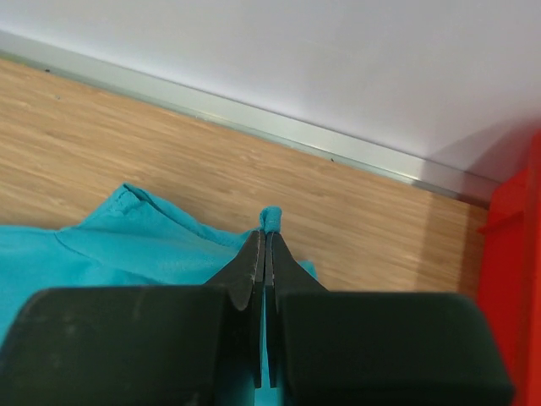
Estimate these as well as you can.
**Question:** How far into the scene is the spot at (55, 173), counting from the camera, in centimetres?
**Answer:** 25.6 centimetres.

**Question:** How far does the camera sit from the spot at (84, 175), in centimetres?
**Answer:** 25.6 centimetres.

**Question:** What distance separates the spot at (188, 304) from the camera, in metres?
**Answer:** 0.034 metres.

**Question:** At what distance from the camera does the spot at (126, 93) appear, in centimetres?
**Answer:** 30.4 centimetres.

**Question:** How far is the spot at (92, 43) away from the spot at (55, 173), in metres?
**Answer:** 0.130 metres.

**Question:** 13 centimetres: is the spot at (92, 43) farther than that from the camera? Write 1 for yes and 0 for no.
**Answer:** 1

